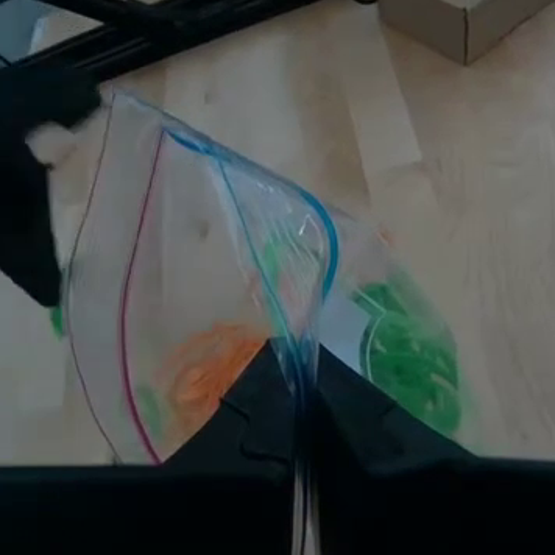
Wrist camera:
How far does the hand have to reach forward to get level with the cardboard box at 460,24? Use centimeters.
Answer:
31.6cm.
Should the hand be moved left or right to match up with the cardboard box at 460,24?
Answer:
Right.
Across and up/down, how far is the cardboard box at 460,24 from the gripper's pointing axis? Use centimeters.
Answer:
15.1cm right, 10.1cm up.
